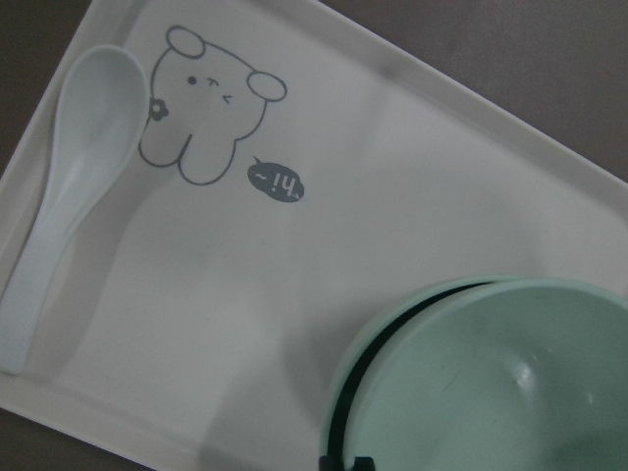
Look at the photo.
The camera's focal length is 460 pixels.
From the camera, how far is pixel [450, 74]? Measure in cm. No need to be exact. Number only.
23
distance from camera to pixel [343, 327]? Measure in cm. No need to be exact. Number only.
23
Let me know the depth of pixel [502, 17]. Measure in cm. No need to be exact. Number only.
23
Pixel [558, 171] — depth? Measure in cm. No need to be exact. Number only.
23
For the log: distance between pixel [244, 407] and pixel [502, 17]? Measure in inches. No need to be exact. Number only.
9
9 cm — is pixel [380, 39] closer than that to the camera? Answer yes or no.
no
